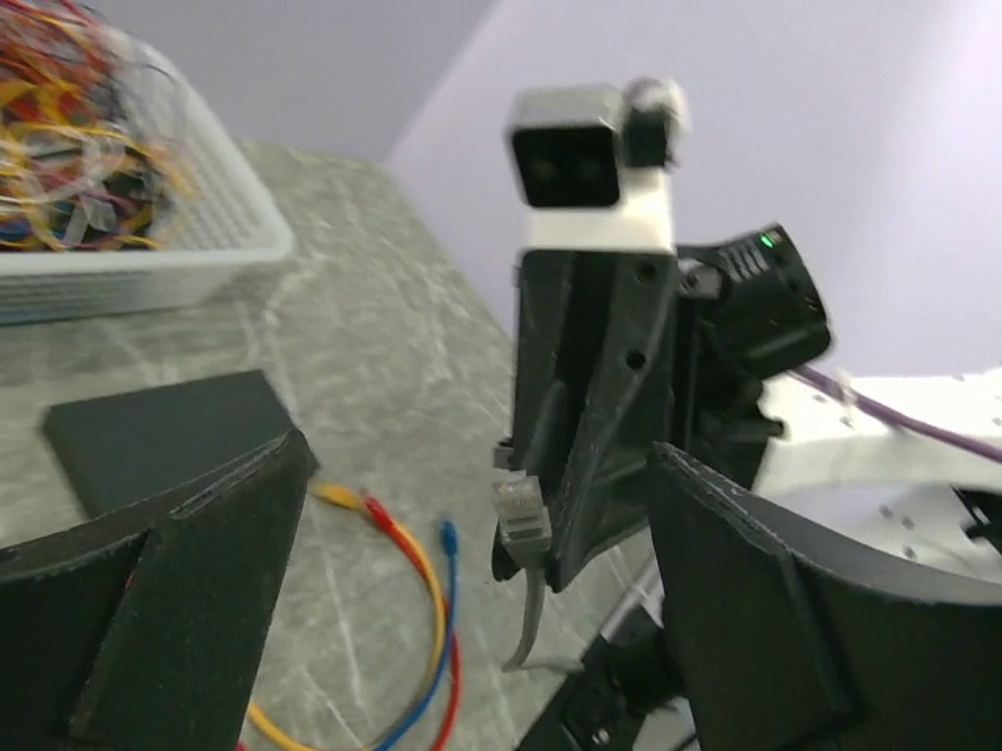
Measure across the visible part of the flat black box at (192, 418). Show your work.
True size ≈ 15.6 cm
Endpoints: (61, 466), (273, 389)
Size in the image = √((273 − 61)² + (466 − 389)²) = 226 px
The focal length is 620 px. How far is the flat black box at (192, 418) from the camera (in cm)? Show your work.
Distance from the camera = focal length × true size ÷ size in the image = 620 × 15.6 ÷ 226 = 42.8 cm
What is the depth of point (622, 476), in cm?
21.1
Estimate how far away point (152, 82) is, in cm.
53.1
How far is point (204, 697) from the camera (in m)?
0.099
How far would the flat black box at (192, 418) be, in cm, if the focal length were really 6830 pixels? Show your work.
Distance from the camera = focal length × true size ÷ size in the image = 6830 × 15.6 ÷ 226 = 471.5 cm
